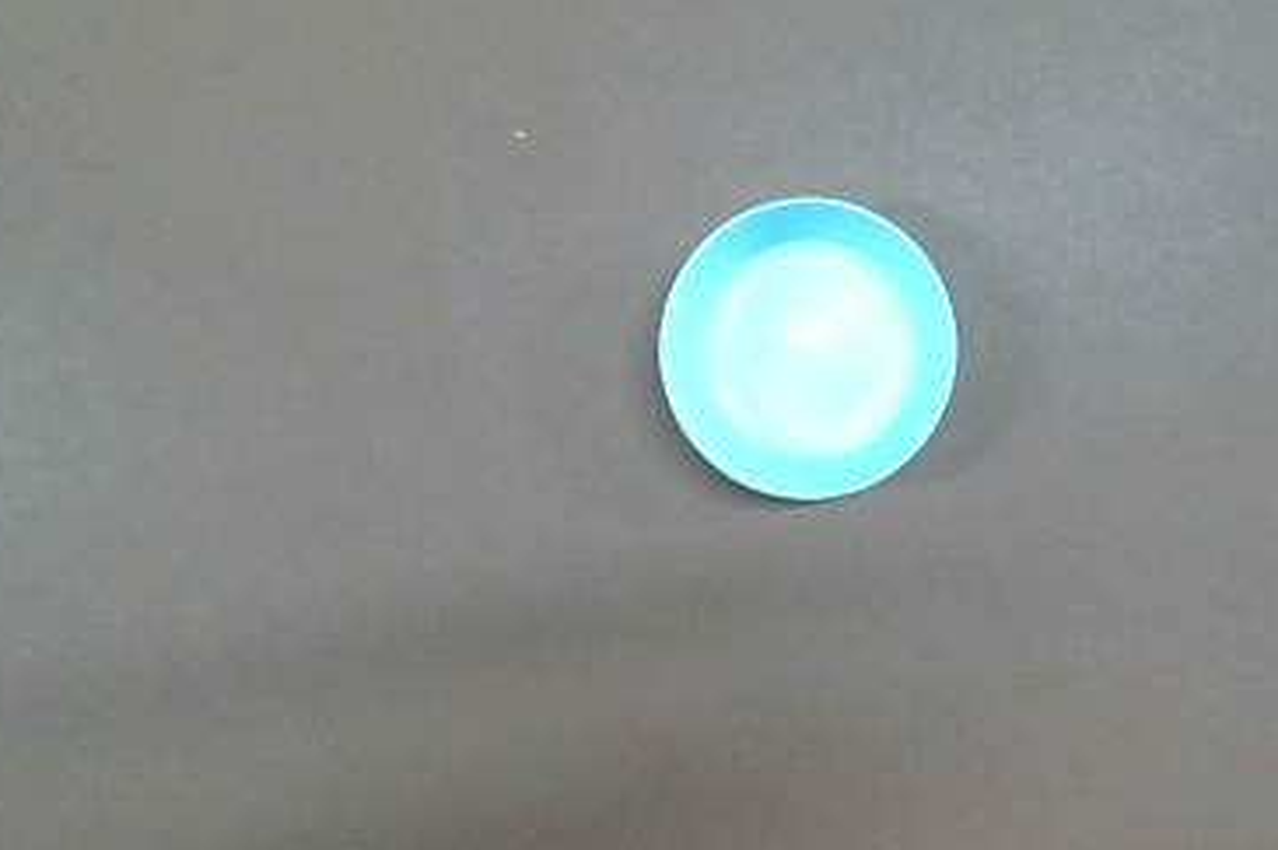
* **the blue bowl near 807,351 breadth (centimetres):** 12
